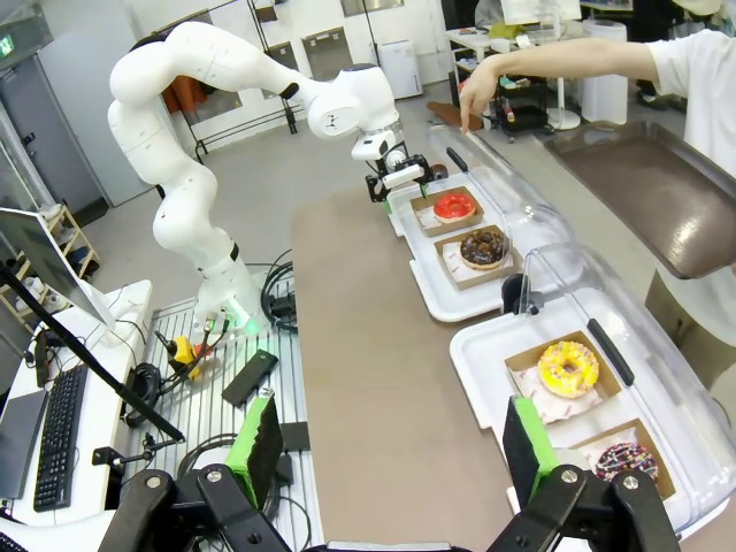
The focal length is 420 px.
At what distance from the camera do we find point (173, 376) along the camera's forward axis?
927 millimetres

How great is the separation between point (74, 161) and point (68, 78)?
104.4 centimetres

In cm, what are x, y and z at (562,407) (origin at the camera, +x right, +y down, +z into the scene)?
(28.5, 17.9, 54.9)

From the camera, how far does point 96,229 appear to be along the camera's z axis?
371.7cm

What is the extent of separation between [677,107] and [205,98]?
4790 mm

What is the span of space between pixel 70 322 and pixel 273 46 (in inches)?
138.43

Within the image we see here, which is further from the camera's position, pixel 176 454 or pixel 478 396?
pixel 176 454

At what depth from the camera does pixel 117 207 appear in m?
3.963

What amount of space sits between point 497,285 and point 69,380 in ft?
3.688

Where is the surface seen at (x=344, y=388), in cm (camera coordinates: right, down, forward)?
(-4.1, 17.2, 68.7)

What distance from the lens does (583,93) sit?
285.4 centimetres

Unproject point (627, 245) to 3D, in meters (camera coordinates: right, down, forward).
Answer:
(1.402, -0.218, 1.958)

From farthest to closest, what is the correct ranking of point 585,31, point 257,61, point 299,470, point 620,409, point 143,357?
point 585,31 > point 143,357 > point 299,470 > point 257,61 > point 620,409

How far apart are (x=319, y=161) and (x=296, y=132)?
0.867 m

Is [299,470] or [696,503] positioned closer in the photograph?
[696,503]

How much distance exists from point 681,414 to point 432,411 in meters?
0.393

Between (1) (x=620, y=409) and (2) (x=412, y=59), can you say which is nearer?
(1) (x=620, y=409)

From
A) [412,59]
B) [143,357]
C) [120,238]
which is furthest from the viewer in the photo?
[412,59]

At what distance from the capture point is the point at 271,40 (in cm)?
356.7

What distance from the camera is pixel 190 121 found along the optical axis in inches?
153.75

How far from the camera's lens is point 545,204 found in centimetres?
63.5

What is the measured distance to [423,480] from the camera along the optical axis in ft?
1.775

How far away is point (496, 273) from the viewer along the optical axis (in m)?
0.758
